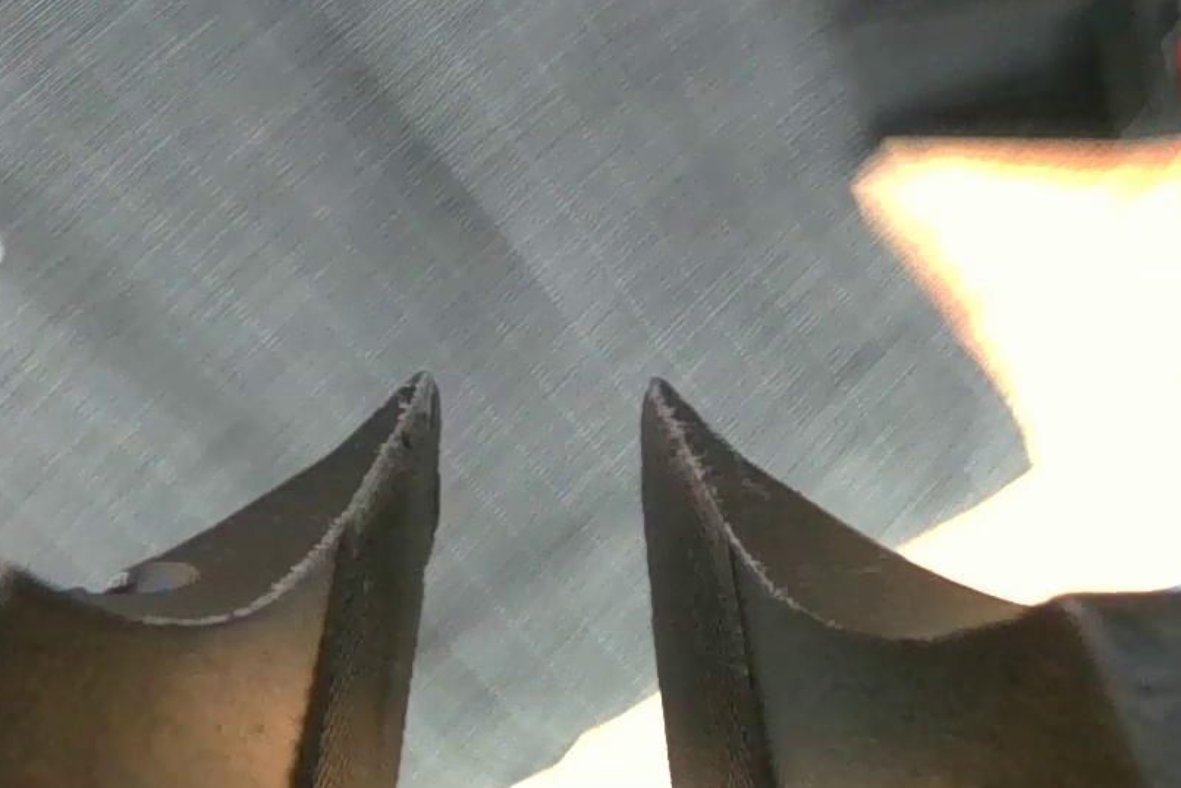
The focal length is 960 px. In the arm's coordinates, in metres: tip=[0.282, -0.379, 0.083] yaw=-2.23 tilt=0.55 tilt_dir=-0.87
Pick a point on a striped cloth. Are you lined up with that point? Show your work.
Striped cloth: at (251, 159)
Where the gripper would land: (501, 256)
Error right in the image ~ -0.053 m
Error up in the image ~ 0.024 m
Image right, in the arm's axes = (cos(yaw), sin(yaw)) = (cos(-2.23), sin(-2.23)) = (-0.612, -0.790)
Image up, in the arm's axes = (-sin(yaw), cos(yaw)) = (0.790, -0.612)
Move = error right * image right + error up * image up = -0.053 * (-0.612, -0.790) + 0.024 * (0.790, -0.612) = (0.051, 0.027) m
Goal = tip + move = (0.282, -0.379) + (0.051, 0.027) = (0.333, -0.352) m
Distance to move = sqrt(0.051**2 + 0.027**2) = 0.058 m
Lined up (within 0.02 m)? 0.058 >= 0.02, so no
